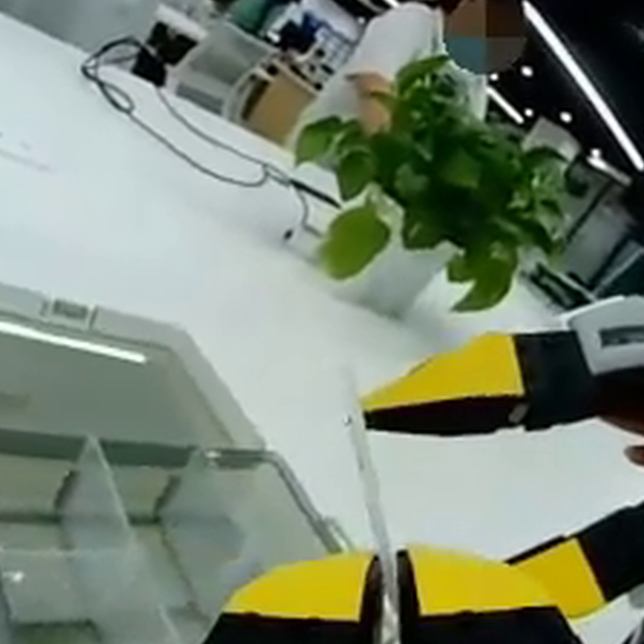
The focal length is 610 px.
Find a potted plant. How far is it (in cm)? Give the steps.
Position in the image: (444, 191)
Edge pixels: (332, 118), (513, 275)
Size in the image = √((513 − 332)² + (275 − 118)²) = 240 px
Real size ≈ 29.3 cm
Distance = focal length × real size / size in the image = 610 × 29.3 / 240 = 74.5 cm
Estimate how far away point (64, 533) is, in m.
0.22
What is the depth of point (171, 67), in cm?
277.6
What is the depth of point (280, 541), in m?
0.27
